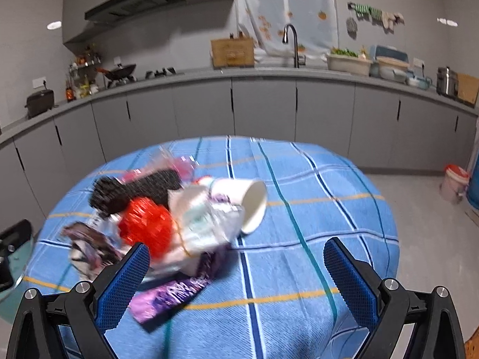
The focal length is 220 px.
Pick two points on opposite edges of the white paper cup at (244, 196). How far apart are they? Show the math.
Actual size ≈ 7.4 cm
Endpoints: (229, 178), (262, 218)
Size in pixels = √((262 − 229)² + (218 − 178)²) = 52 px
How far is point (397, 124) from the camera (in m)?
1.25
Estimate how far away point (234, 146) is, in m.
0.54
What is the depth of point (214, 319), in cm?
16.8
